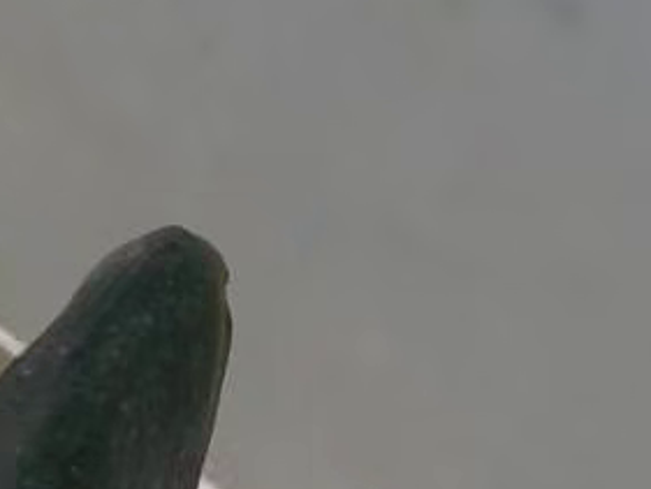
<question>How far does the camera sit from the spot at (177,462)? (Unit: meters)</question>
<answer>The camera is separated from the spot at (177,462) by 0.085 m.</answer>
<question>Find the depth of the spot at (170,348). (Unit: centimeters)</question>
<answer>From the viewpoint of this photo, the spot at (170,348) is 8.5 cm away.</answer>
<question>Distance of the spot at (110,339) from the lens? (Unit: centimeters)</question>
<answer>The camera is separated from the spot at (110,339) by 8.0 cm.</answer>
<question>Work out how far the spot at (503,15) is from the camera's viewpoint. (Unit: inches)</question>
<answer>From the lens, the spot at (503,15) is about 21.9 in away.</answer>
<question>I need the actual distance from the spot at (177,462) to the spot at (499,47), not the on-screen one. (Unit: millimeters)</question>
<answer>The actual distance between the spot at (177,462) and the spot at (499,47) is close to 514 mm.</answer>
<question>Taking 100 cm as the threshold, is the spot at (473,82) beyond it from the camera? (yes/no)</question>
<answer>No</answer>
